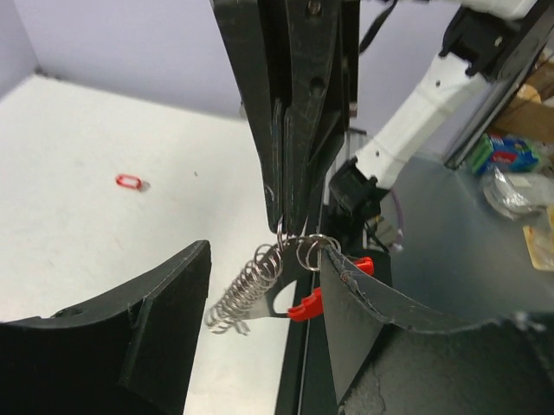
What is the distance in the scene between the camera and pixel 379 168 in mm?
501

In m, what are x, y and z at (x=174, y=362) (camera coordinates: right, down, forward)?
(-0.030, 0.046, 0.102)

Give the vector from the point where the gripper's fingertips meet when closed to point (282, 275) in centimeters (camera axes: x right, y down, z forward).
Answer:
(1.0, 2.2, 5.8)

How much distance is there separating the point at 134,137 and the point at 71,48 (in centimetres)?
29.8

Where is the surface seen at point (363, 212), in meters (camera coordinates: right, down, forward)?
(0.142, 0.001, 0.544)

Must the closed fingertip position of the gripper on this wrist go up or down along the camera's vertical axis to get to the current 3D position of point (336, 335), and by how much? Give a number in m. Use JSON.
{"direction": "down", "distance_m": 0.022}

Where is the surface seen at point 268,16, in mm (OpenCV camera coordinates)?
(-3, -91, 157)

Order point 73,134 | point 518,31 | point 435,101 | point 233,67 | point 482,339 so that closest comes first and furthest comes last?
point 482,339, point 233,67, point 518,31, point 435,101, point 73,134

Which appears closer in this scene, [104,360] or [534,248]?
[104,360]

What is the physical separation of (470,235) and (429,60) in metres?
0.362

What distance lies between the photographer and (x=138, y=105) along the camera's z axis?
2.574 feet

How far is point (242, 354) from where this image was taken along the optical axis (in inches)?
18.81

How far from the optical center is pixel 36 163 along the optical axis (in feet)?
2.082

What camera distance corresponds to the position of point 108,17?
2.359 ft

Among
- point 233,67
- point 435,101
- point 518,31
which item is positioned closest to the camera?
point 233,67

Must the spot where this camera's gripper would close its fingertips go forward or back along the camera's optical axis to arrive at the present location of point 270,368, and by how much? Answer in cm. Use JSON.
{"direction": "forward", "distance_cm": 32.2}

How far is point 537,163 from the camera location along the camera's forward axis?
76.4cm

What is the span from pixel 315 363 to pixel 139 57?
0.740 m

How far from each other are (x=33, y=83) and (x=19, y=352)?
3.140ft

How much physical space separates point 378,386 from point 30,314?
552 millimetres

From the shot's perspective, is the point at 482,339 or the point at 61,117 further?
the point at 61,117

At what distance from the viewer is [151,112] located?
0.774 meters

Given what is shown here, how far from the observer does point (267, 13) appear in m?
0.156

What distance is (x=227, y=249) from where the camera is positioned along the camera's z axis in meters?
0.580

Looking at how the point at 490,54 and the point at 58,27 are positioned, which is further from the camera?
the point at 58,27

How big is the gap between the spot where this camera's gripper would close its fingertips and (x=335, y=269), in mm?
45

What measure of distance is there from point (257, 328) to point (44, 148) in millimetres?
544
